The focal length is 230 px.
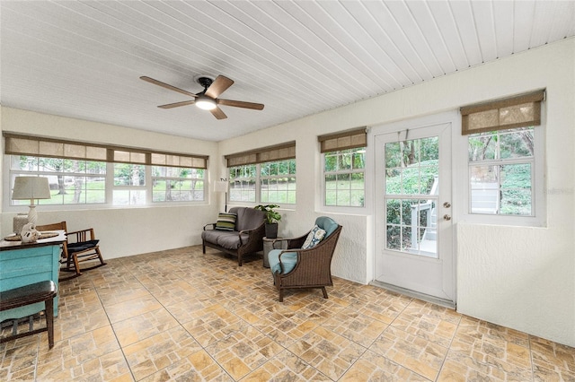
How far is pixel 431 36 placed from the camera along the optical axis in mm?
2021

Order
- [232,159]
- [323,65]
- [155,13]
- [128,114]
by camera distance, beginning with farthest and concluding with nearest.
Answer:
[232,159], [128,114], [323,65], [155,13]

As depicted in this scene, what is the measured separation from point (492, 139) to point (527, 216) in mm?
867

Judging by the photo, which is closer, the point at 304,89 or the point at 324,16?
the point at 324,16

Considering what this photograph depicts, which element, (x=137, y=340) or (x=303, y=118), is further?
(x=303, y=118)

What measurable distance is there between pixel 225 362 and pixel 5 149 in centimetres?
489

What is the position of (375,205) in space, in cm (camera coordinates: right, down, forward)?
(131, 22, 344)

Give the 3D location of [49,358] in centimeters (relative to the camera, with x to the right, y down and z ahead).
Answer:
(-190, 134, 186)

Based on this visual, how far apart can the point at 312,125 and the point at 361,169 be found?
1185mm

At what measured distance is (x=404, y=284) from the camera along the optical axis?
10.4 feet

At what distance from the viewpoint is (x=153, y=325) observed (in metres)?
2.33

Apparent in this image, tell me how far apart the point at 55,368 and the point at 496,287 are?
394cm

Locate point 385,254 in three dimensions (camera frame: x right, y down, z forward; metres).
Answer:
(1.42, 0.92, 3.37)

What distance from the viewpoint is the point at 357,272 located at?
346cm

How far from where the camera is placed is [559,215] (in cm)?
209

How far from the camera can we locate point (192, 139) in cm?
580

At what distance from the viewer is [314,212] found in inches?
159

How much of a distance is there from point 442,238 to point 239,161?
4.48 meters

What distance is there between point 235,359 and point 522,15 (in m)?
3.49

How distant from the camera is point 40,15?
1.75 metres

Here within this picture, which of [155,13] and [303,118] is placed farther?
[303,118]

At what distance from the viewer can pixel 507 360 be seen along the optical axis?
1858 mm

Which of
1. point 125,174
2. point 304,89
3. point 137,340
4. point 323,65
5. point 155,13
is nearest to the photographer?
point 155,13
